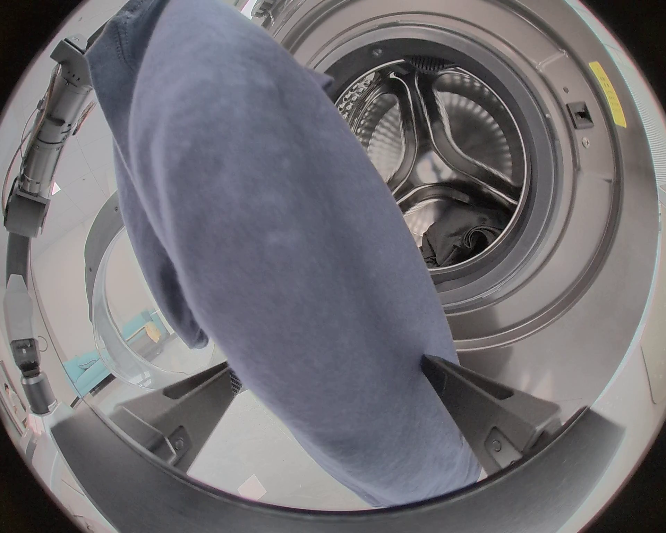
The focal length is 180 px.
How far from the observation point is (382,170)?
16.98 inches

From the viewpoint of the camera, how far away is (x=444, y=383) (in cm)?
7.1

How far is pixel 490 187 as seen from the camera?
0.29 meters

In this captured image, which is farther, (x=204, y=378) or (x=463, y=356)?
(x=463, y=356)

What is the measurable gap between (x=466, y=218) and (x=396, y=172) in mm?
241

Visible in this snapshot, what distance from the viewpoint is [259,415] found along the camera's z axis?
1.565 feet

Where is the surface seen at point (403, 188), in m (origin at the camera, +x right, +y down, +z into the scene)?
(0.175, -0.199, 0.419)

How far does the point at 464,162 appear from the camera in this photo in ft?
0.98

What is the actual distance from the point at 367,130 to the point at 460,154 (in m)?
0.23

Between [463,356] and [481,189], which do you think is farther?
[481,189]

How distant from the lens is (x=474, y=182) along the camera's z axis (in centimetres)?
30.7

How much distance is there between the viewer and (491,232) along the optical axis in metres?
0.19

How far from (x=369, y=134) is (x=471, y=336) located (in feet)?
1.59

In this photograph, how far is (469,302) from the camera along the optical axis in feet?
0.55

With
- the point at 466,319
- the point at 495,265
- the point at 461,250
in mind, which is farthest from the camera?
the point at 461,250

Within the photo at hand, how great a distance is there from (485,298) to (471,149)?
34.5 centimetres

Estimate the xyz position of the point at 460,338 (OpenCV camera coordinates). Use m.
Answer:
(0.163, 0.093, 0.193)

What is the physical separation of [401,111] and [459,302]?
0.43 meters

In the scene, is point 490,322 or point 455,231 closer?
point 490,322

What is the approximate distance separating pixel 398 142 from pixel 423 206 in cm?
17.0

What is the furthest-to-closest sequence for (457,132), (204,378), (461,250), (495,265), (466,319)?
(457,132) > (461,250) > (466,319) > (495,265) > (204,378)

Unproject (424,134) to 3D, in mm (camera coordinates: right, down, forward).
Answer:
(200, -293, 316)

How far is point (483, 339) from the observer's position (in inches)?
6.71
